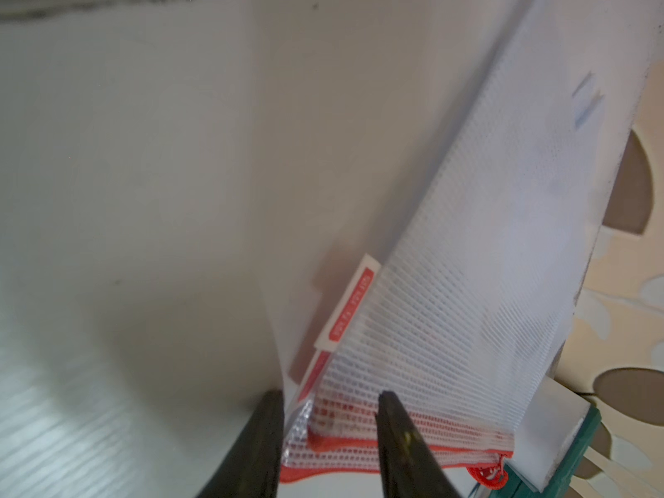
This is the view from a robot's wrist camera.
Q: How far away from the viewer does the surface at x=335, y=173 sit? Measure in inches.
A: 3.1 in
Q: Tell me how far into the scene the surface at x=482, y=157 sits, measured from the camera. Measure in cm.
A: 10.7 cm
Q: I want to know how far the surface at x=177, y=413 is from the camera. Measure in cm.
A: 7.7 cm
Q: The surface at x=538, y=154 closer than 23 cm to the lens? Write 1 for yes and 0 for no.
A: 1
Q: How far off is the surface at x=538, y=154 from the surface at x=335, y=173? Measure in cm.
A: 11.4 cm
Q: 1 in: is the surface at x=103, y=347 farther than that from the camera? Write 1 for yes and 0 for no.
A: 1
